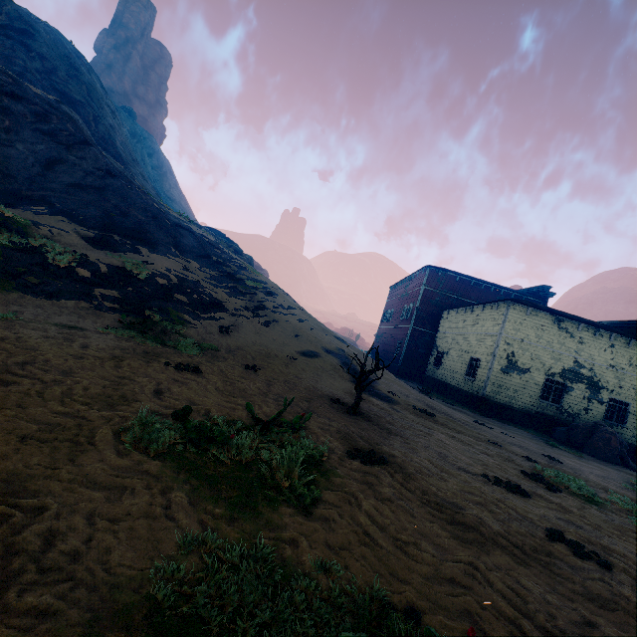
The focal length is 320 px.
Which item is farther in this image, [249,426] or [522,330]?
[522,330]

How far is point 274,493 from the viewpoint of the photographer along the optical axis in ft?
11.6

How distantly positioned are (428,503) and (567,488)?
226 inches

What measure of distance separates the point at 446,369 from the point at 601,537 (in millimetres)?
20641

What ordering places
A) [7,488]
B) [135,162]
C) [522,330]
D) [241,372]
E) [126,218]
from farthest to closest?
1. [135,162]
2. [522,330]
3. [126,218]
4. [241,372]
5. [7,488]

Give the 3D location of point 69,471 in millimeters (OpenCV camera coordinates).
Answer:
(-2200, 1348, 2811)

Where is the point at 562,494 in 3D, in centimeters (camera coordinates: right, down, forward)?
(542, 390, 707)

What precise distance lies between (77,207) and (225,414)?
1656cm

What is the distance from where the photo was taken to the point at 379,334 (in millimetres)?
44281

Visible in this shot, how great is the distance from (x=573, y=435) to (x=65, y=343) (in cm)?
2226

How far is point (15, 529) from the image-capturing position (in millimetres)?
2121

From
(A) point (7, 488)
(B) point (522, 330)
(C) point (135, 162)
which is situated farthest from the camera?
(C) point (135, 162)

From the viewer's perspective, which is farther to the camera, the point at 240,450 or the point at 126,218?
the point at 126,218

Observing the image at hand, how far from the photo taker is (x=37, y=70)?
2511 cm

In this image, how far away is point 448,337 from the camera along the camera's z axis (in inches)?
1047

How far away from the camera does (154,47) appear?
244 ft

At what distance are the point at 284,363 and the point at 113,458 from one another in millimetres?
9107

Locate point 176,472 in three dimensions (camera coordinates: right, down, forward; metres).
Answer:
(-1.49, 1.61, 3.34)

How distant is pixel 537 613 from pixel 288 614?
8.03 ft

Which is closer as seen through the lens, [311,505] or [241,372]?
[311,505]

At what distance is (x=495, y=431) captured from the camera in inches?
526

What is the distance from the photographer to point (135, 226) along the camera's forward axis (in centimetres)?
1766

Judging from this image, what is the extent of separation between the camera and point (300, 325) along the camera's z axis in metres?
18.4
